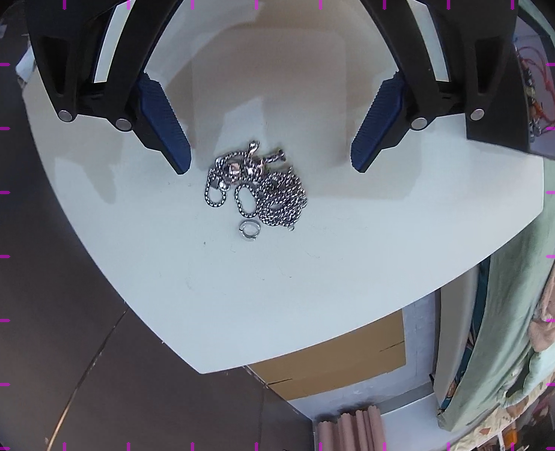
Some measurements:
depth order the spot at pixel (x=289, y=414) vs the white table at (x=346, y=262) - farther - the spot at pixel (x=289, y=414)
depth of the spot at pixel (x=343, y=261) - 0.151 m
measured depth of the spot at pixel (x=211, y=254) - 0.149 m
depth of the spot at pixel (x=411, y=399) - 0.983 m
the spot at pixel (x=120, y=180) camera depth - 0.128 m
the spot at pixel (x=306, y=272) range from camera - 0.154 m
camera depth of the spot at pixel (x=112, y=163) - 0.124 m
